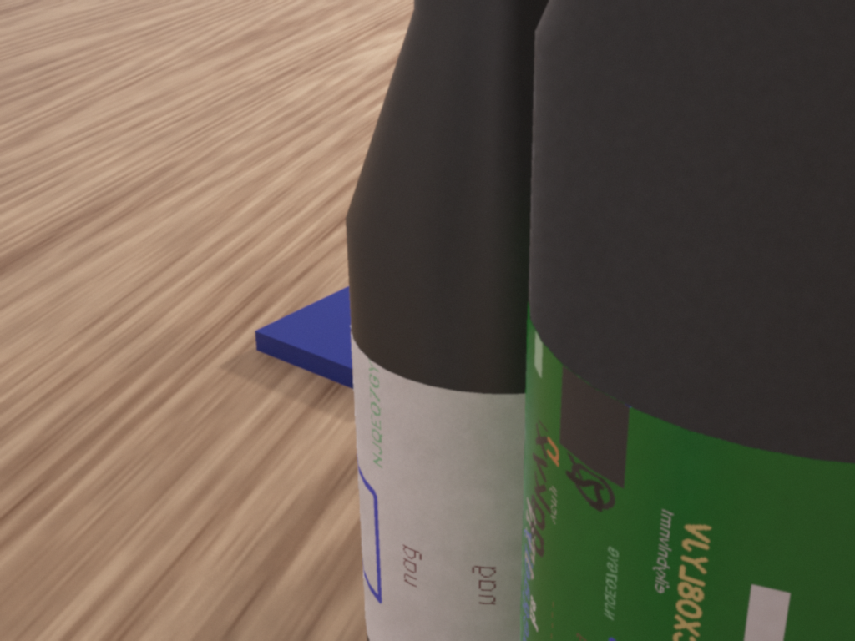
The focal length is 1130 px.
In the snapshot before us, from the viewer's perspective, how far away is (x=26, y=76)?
0.921 m

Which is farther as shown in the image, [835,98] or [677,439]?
[677,439]

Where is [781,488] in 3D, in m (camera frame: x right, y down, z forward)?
(0.038, 0.018, 0.120)

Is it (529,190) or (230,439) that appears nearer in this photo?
(529,190)

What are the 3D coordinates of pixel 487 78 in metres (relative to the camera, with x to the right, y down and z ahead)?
(0.010, -0.040, 0.188)

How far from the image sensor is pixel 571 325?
133mm

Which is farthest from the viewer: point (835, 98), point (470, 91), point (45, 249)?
point (45, 249)

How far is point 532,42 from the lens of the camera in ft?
0.616

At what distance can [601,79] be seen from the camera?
117 mm

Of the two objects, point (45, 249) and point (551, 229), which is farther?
point (45, 249)

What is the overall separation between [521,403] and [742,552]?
0.263 ft

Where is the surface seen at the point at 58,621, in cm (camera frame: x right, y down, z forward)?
(-10.5, 8.5, 32.1)

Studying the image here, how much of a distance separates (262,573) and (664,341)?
0.793ft

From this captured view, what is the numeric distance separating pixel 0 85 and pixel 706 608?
87.6cm

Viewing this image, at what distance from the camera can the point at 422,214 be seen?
0.639ft

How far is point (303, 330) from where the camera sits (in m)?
0.467

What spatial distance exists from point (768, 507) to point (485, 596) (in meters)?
0.109

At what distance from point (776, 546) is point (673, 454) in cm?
1.5

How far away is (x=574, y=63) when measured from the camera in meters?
0.122

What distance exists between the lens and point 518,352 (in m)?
0.198

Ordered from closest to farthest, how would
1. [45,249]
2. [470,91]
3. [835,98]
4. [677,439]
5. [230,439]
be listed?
[835,98] → [677,439] → [470,91] → [230,439] → [45,249]

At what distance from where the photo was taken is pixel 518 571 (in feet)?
0.717

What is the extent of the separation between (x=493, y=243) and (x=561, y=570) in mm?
63
